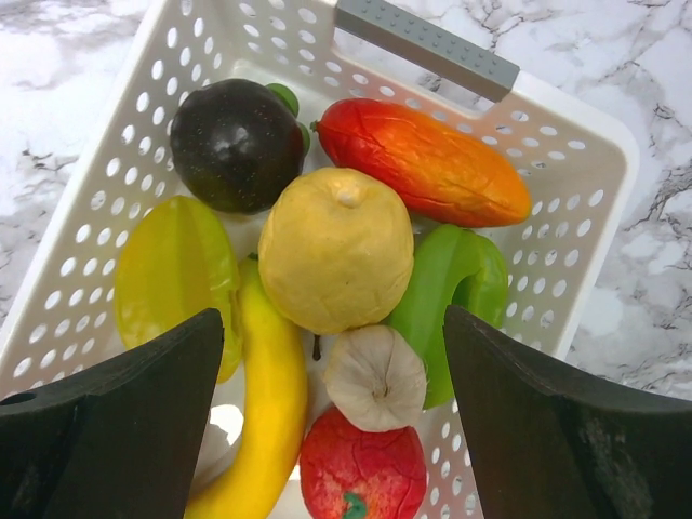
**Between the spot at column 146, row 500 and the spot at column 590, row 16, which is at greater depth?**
the spot at column 590, row 16

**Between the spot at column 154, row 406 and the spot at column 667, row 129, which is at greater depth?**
the spot at column 667, row 129

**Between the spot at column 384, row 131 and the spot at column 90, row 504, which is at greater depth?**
the spot at column 384, row 131

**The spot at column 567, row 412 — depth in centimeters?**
roughly 7 centimeters

